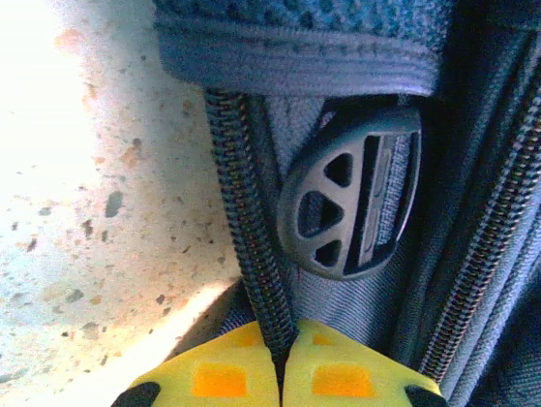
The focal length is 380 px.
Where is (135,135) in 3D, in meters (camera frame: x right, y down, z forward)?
(-0.026, -0.013, 0.074)

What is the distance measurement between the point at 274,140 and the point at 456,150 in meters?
0.04

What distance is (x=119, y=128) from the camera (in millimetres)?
71

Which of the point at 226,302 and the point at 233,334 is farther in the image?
the point at 226,302

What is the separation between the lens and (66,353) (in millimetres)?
77

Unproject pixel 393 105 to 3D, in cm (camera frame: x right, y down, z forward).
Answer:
(2.3, -1.8, 7.0)

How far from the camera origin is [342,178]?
0.07 meters

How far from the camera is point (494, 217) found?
7.4 cm

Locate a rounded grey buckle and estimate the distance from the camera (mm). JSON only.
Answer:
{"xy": [353, 200], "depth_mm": 70}

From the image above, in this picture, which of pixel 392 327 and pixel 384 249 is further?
pixel 392 327

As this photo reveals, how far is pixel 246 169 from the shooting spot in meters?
0.06

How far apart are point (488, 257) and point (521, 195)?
0.01 m

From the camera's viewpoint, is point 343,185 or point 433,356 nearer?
point 343,185

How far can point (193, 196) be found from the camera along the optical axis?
0.295ft

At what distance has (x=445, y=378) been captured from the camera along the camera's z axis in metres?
0.10

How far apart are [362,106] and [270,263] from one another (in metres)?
0.03

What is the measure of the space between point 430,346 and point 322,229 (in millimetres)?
47

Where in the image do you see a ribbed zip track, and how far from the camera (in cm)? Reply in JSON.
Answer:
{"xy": [247, 234], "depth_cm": 6.7}

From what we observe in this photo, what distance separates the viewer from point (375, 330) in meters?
0.11
